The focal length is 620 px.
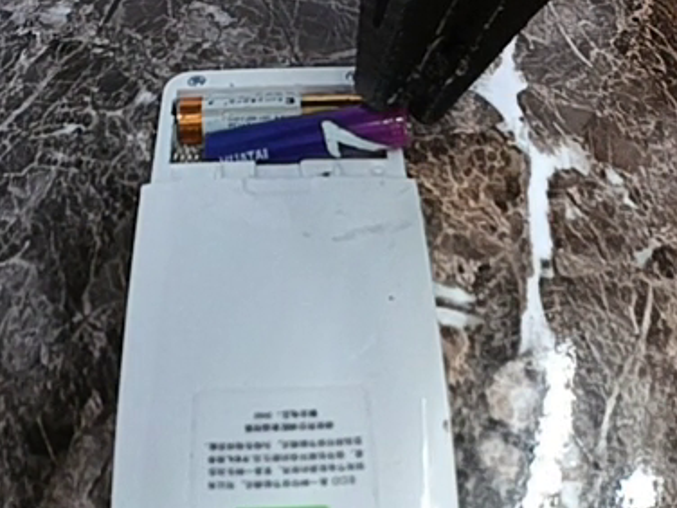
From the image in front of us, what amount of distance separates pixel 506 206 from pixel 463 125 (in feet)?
0.083

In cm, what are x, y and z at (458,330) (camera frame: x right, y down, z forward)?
(2.4, 1.5, 12.4)

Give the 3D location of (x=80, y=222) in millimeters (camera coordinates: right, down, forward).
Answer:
(-57, -7, 129)

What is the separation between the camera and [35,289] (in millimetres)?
120

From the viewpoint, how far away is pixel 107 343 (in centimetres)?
11.6

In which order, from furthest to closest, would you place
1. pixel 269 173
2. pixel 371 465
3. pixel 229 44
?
pixel 229 44
pixel 269 173
pixel 371 465

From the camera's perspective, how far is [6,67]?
153 millimetres

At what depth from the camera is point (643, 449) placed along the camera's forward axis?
114 mm

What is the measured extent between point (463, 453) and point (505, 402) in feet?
0.045

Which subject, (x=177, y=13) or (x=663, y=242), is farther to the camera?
(x=177, y=13)

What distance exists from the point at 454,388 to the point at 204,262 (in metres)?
0.054

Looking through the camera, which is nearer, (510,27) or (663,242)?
(510,27)

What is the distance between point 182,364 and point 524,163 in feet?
0.317

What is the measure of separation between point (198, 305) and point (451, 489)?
0.051 meters

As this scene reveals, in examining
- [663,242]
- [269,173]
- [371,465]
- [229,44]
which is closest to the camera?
[371,465]

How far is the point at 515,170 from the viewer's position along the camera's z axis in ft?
0.481

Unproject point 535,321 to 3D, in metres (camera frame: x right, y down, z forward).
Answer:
(0.042, 0.014, 0.126)

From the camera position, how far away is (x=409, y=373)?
9.9 cm

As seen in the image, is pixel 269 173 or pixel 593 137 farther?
pixel 593 137

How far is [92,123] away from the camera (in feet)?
0.473

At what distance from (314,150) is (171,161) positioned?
29 mm

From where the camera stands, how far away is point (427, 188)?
5.55 inches

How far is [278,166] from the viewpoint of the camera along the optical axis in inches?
4.69
